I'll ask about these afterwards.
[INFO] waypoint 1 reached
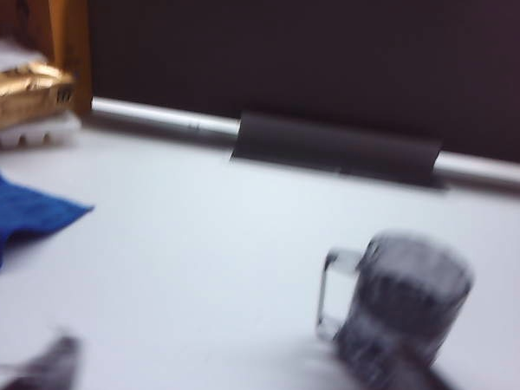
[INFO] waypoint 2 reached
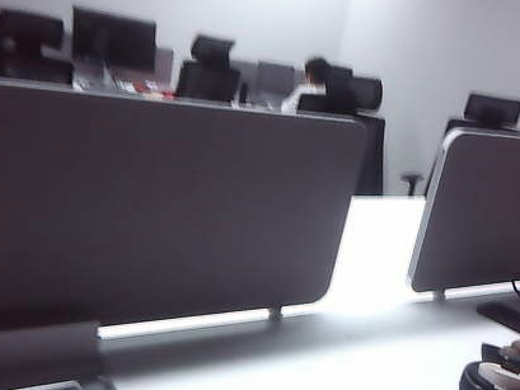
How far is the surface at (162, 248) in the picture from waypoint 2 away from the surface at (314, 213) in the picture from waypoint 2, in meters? 0.257 metres
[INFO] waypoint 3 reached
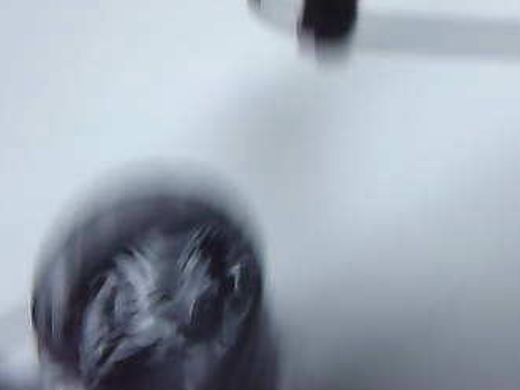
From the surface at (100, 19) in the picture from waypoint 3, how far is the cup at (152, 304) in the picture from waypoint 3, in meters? 0.223 metres
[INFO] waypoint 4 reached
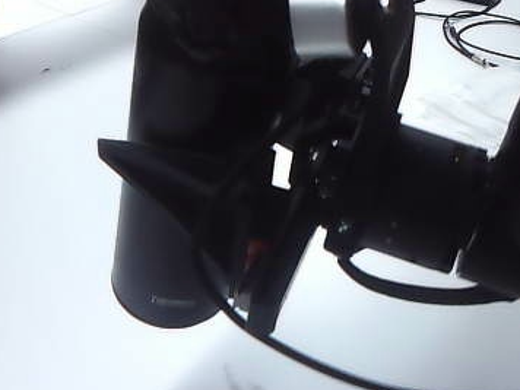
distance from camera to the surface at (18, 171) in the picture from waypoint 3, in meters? 0.373 metres
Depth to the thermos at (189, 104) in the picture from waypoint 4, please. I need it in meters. 0.257 metres
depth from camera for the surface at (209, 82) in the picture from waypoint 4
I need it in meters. 0.249 metres
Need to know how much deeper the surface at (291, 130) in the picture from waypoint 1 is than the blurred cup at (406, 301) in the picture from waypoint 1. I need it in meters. 0.450 metres
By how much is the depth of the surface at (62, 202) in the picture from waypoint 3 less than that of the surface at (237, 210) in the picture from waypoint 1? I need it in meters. 0.149 metres
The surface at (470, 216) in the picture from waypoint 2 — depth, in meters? 1.102 metres
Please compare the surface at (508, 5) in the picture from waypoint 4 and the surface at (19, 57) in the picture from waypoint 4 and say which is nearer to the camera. the surface at (19, 57) in the picture from waypoint 4
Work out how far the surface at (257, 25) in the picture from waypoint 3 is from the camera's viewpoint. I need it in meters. 0.400 metres
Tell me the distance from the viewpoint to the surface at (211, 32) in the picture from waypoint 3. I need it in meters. 0.400 metres
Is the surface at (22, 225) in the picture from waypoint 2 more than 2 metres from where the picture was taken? no
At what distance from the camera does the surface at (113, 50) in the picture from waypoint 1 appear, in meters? 0.710 metres
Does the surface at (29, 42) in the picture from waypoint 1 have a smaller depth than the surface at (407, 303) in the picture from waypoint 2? yes
